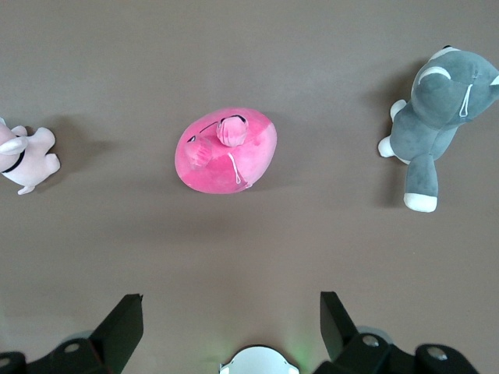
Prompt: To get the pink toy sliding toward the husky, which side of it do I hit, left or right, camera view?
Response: Left.

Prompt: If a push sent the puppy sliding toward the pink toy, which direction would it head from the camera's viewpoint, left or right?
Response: Right.

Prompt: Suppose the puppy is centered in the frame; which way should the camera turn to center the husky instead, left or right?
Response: Right.

